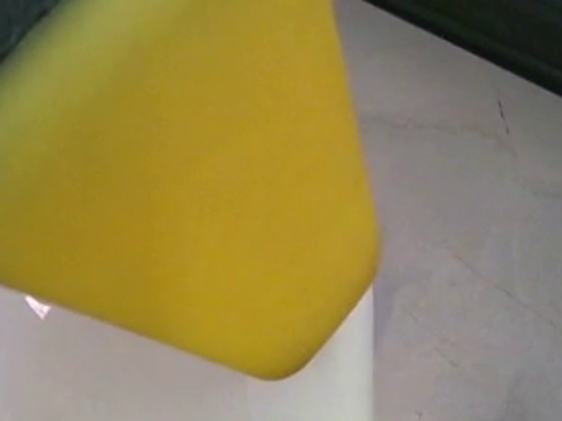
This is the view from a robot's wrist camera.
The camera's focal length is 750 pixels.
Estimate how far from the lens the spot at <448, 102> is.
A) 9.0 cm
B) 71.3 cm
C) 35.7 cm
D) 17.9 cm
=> C)
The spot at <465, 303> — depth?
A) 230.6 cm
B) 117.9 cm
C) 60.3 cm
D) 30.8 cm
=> D)
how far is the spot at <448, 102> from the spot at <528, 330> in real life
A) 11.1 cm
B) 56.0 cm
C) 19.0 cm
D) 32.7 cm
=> A)
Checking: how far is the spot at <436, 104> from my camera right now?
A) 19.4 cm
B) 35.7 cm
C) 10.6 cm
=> B)
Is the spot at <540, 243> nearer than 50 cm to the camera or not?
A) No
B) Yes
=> B)
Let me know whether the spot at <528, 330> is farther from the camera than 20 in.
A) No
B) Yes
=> A)
